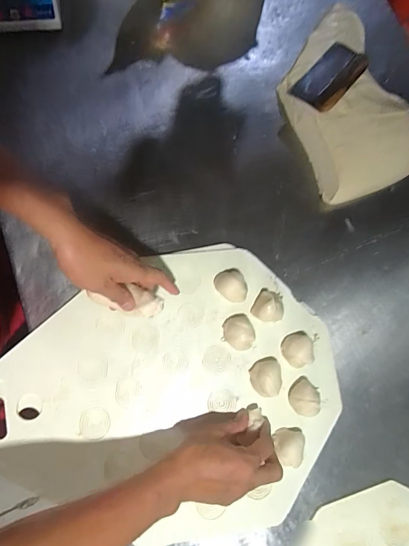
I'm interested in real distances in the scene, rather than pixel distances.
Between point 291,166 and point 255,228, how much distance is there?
134 millimetres

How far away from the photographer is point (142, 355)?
1.670 ft

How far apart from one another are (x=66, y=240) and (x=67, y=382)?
24.1 centimetres

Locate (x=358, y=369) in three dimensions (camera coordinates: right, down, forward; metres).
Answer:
(0.244, 0.153, 0.565)

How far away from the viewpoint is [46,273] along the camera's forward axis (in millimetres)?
531

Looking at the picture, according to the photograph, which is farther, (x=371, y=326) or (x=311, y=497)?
(x=371, y=326)

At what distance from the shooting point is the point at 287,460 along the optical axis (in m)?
0.486

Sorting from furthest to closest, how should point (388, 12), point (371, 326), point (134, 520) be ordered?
1. point (388, 12)
2. point (371, 326)
3. point (134, 520)

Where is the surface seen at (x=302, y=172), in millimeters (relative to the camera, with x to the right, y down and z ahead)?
(176, -183, 623)

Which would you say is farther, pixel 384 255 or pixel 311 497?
pixel 384 255

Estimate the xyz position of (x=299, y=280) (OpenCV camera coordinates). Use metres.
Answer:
(0.159, 0.011, 0.584)

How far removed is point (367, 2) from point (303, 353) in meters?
0.742

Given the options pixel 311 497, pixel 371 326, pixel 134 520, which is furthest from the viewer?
pixel 371 326

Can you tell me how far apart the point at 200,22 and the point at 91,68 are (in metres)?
0.241

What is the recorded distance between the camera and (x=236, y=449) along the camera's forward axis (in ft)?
1.436

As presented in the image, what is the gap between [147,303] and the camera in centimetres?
42.6

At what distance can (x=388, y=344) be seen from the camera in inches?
22.59

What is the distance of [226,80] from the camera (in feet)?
2.140

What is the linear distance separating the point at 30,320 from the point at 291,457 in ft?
1.411

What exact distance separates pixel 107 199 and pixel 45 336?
0.805 feet

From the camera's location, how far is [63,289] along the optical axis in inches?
20.99

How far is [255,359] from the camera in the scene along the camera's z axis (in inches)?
21.10

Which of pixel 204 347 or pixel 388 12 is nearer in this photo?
pixel 204 347
